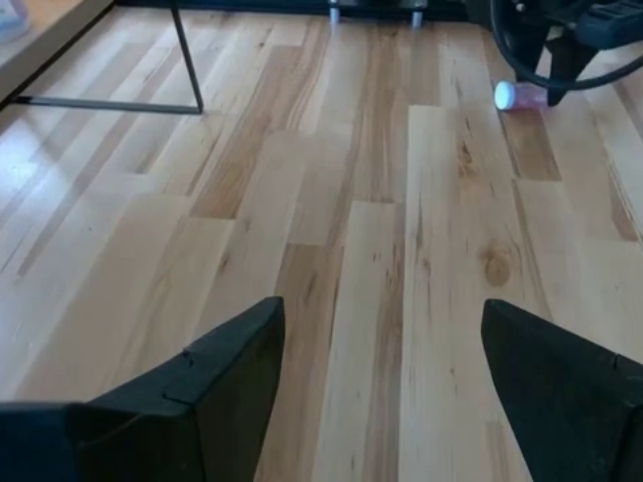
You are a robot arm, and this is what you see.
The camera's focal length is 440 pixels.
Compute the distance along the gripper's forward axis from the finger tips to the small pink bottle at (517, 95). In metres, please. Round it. 0.35 metres.
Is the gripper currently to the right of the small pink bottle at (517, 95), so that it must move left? No.
